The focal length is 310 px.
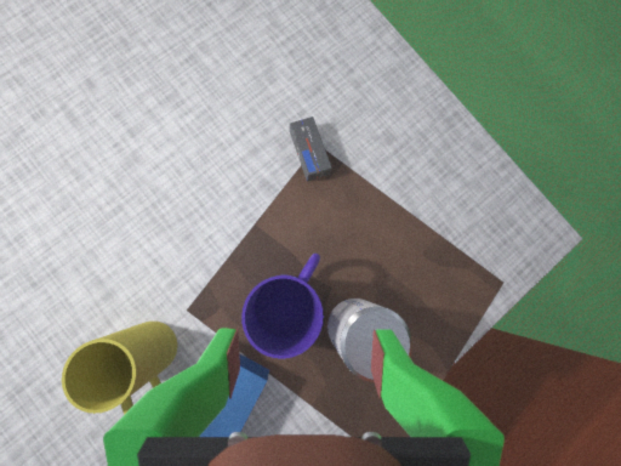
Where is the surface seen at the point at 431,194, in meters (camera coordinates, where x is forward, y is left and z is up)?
(0.451, -0.175, 0.055)

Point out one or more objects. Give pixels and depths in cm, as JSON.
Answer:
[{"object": "can", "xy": [360, 333], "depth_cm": 31.1}, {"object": "mug", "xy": [284, 314], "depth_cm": 41.1}, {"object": "box", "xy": [309, 148], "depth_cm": 41.7}, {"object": "block", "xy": [240, 399], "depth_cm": 35.8}]

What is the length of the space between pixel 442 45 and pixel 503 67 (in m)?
0.299

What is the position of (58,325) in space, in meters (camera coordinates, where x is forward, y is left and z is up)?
(0.394, 0.319, -0.118)

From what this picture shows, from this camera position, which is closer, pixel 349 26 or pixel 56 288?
pixel 56 288

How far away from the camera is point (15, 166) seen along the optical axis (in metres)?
0.415

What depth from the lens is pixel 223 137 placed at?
440 mm

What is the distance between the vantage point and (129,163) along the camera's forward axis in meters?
0.426

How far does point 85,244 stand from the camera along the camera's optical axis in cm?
40.9

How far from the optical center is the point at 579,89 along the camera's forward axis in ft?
4.662

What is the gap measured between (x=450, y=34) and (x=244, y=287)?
61.73 inches

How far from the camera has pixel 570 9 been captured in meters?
1.473

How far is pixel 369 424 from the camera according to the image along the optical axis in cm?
40.5

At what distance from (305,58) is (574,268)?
1463mm

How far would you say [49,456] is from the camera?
375mm

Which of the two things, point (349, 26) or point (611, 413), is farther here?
point (611, 413)

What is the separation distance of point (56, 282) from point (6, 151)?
191 millimetres

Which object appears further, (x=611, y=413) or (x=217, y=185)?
(x=611, y=413)
